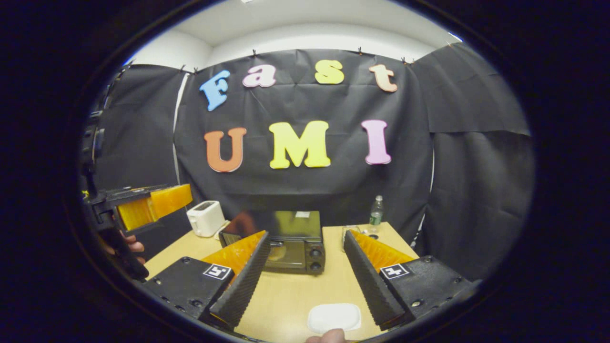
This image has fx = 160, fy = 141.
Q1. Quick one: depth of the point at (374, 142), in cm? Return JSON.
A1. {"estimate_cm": 85.8}

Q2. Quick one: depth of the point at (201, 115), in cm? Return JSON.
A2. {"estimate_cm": 73.5}

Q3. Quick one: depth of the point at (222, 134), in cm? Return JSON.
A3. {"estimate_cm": 82.0}

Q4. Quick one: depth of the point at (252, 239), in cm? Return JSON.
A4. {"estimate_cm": 12.4}

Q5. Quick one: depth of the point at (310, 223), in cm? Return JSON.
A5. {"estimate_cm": 51.4}

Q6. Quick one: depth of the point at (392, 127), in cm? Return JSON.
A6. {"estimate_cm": 82.7}

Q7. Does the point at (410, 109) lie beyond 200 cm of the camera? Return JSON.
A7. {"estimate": false}

